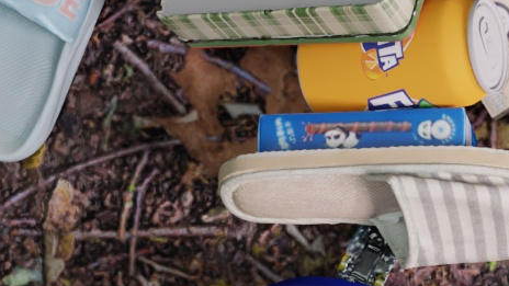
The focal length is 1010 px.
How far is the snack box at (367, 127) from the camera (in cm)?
75.2
